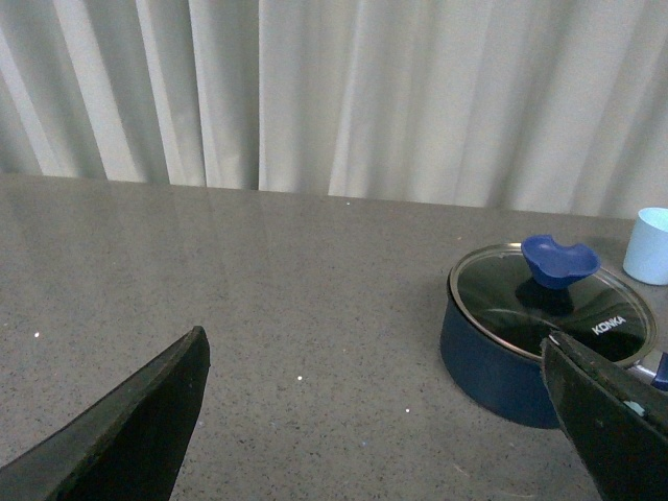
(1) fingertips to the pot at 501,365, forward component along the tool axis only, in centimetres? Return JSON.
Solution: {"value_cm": 16.4}
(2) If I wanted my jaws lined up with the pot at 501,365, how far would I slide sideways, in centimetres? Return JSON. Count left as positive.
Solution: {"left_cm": -12.5}
